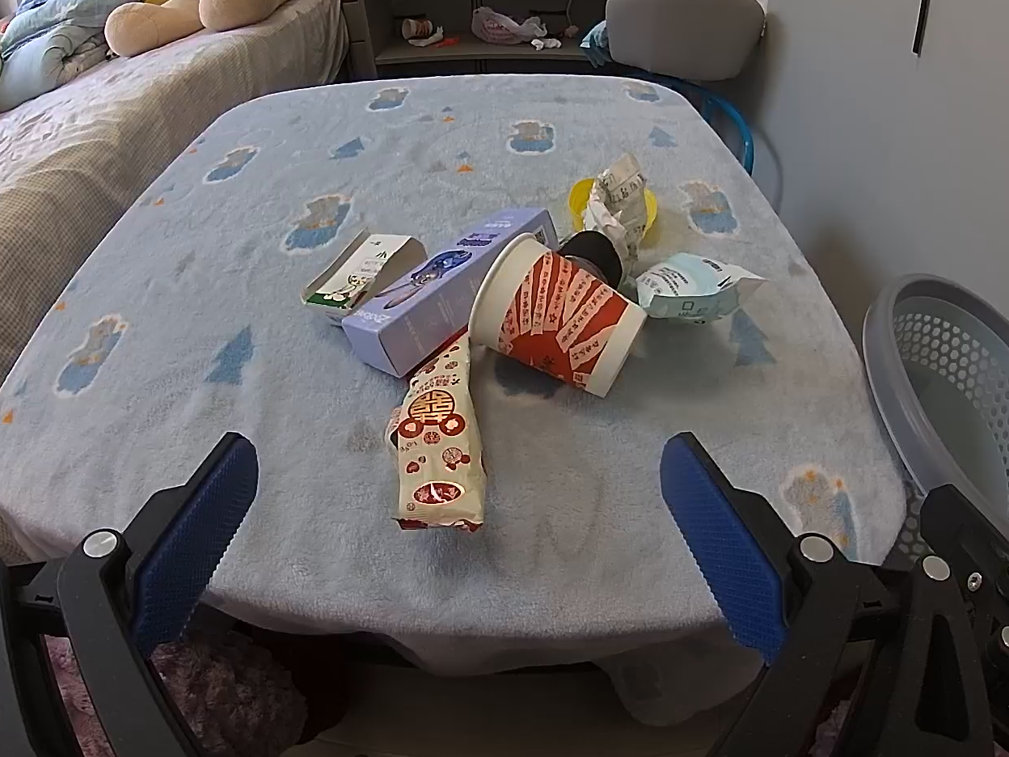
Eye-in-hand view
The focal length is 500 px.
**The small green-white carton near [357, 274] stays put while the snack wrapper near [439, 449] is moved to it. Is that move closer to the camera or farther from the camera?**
farther

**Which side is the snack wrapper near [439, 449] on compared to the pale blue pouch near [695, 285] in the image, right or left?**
left

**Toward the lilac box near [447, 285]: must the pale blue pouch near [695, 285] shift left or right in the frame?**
left

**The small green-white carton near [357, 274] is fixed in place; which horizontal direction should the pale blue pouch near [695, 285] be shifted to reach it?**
left

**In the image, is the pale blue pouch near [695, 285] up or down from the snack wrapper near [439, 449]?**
up

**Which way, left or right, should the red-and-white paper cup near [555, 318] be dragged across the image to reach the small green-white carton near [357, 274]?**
left

